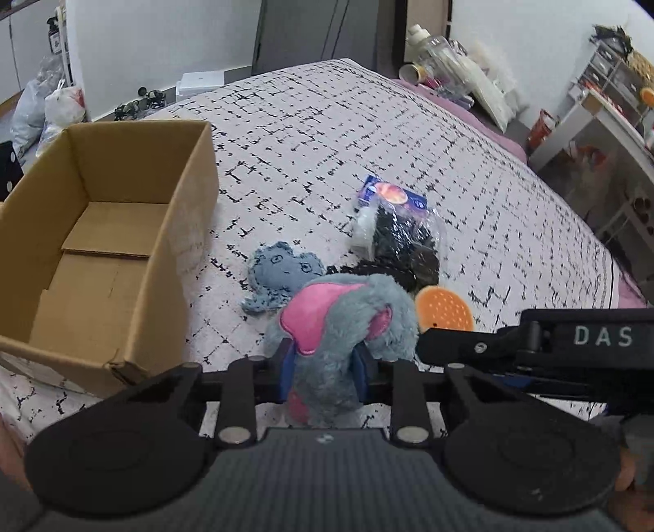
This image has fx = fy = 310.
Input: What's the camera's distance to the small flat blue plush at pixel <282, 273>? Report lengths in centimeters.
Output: 22.9 centimeters
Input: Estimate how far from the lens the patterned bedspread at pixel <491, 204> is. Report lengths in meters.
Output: 0.367 meters
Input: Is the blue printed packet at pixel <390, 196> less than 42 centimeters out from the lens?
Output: yes
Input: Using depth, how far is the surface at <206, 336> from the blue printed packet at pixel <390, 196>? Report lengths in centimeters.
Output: 21.7 centimeters
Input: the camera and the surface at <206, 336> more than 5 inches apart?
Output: yes
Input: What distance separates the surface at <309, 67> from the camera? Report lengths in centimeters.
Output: 49.4 centimeters
